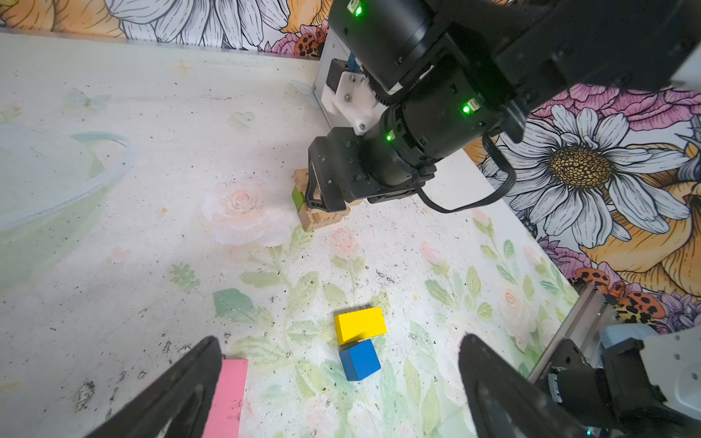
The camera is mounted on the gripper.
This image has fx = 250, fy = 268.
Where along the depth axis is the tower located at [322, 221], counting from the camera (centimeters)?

32.7 cm

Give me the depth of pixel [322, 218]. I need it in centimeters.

32.0 cm

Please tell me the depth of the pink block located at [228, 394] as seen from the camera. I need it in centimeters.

21.9 cm

